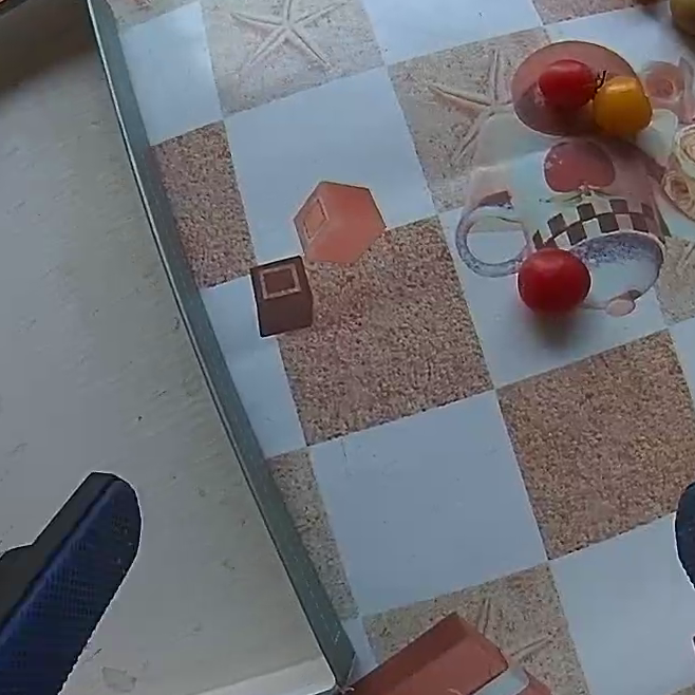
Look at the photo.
On which side should I place a label so it stays clear of the small red tomato at x=555, y=278, right or left?
1) left
2) right
1)
To drop the small red tomato at x=555, y=278 out of the shot soonest, which way should the camera pan, left or right?
1) right
2) left
2)
